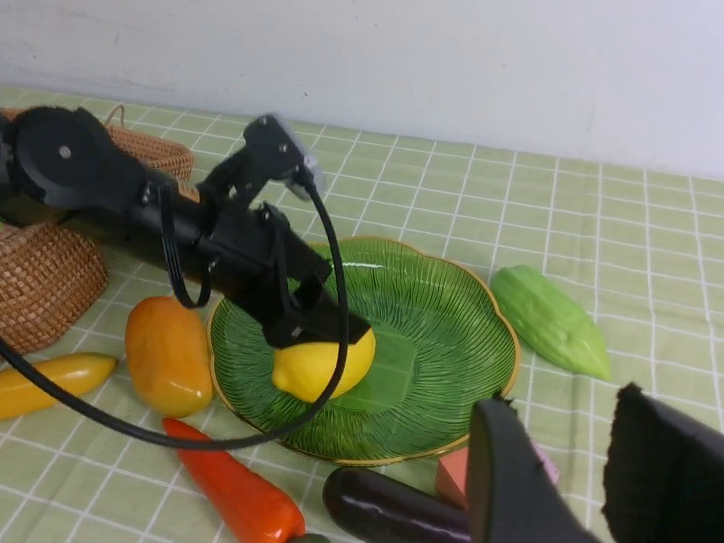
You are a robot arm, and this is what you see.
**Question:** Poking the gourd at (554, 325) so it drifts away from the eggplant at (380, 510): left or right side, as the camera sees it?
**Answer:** left

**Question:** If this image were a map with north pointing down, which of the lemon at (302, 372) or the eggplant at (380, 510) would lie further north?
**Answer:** the eggplant

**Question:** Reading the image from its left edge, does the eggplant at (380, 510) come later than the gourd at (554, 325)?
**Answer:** no

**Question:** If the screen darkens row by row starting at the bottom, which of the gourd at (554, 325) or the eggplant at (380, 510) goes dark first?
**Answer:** the eggplant

